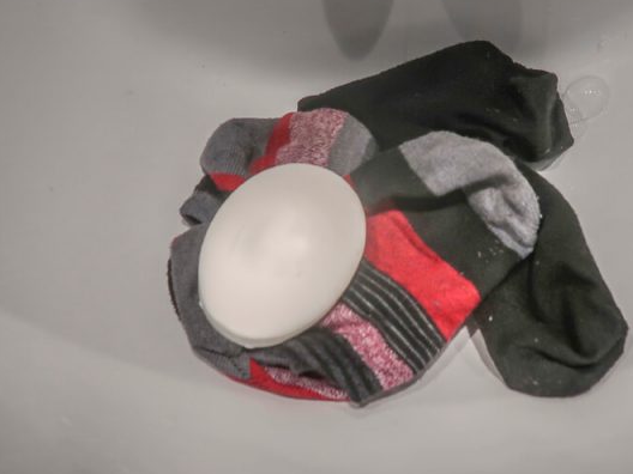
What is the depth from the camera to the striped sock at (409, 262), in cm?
54.4
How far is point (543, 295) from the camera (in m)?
0.561
